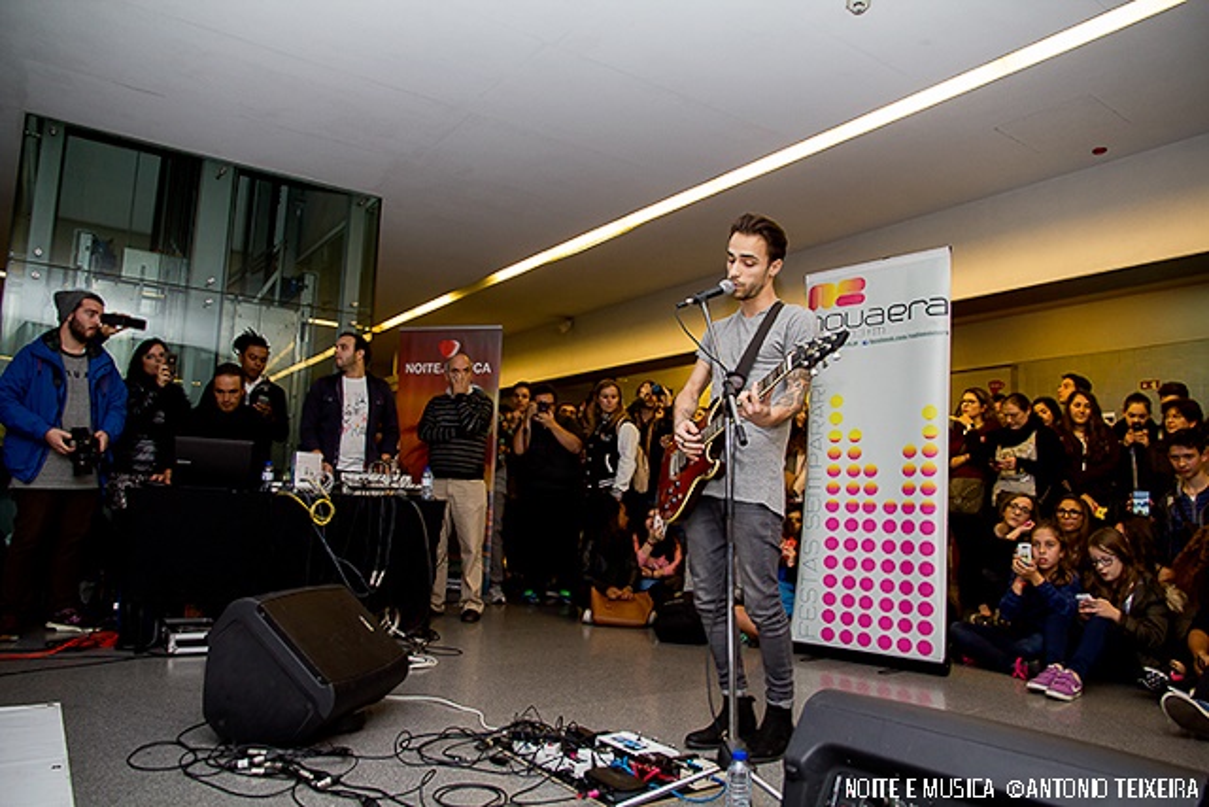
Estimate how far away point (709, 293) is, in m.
2.092
